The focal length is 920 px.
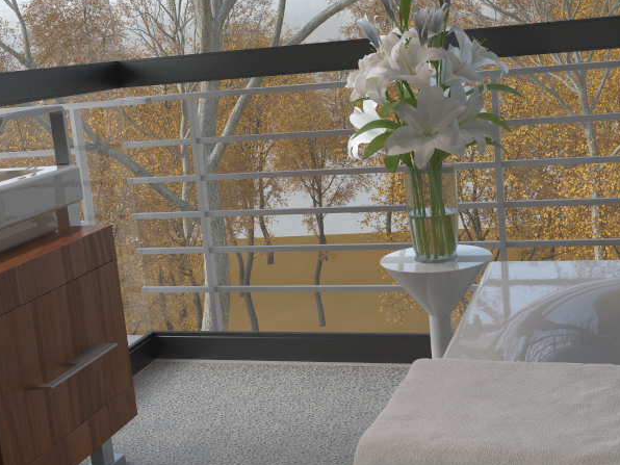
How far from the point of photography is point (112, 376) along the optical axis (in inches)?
86.2

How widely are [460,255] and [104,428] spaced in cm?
104

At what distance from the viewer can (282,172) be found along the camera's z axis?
7.49 meters

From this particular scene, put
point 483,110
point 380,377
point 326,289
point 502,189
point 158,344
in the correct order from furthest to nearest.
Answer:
point 326,289, point 502,189, point 158,344, point 380,377, point 483,110

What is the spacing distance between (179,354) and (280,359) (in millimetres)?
390

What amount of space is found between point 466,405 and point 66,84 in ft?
6.85

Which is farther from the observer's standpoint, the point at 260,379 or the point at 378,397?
the point at 260,379

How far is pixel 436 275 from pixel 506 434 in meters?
1.33

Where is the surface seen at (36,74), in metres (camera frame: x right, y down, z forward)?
(-0.81, -0.47, 2.74)

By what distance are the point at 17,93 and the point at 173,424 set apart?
1076 mm

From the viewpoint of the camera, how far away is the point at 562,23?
2.71 m

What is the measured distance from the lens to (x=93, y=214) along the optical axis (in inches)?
300

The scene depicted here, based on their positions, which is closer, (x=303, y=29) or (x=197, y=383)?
(x=197, y=383)

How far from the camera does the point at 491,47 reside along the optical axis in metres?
2.79

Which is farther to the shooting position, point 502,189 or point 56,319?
point 502,189

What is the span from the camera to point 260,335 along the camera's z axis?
128 inches

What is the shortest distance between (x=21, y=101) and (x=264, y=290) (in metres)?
4.95

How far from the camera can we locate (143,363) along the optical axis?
331 centimetres

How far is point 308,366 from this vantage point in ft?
10.4

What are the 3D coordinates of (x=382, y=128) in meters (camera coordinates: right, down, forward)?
(0.20, -0.28, 2.50)

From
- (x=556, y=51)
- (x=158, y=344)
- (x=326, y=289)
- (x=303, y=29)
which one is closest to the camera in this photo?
(x=556, y=51)

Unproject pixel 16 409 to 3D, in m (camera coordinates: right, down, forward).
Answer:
(-0.58, 0.35, 1.84)

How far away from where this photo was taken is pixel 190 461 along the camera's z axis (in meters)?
2.53
